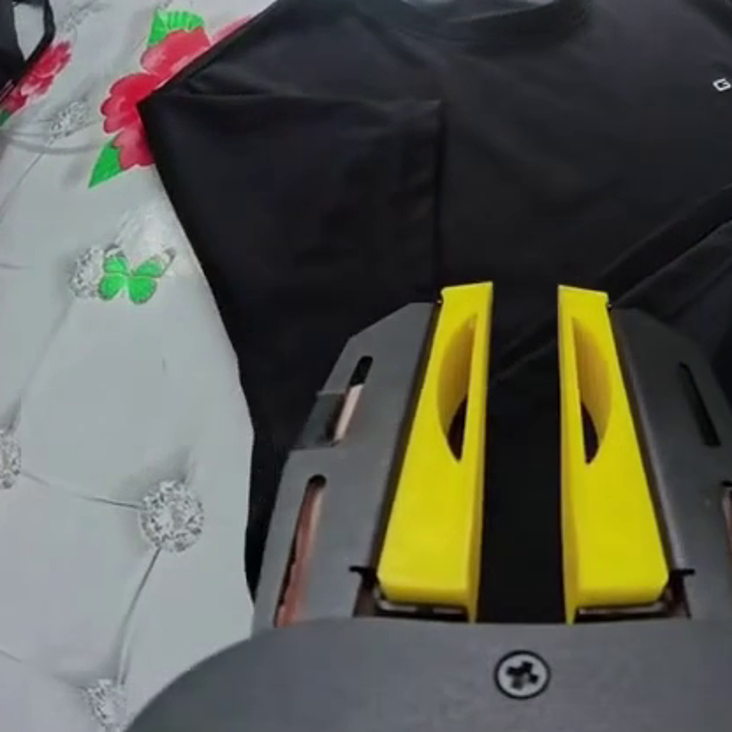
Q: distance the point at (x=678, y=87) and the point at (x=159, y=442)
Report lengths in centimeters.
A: ~40.4 cm.
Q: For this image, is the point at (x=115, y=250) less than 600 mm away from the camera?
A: Yes.
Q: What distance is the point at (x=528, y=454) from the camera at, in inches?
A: ~9.0 in.
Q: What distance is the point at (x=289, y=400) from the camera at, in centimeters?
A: ~24.4 cm.
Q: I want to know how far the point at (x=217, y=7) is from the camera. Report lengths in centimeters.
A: ~34.2 cm.
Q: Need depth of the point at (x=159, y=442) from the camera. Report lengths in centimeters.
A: ~25.8 cm.
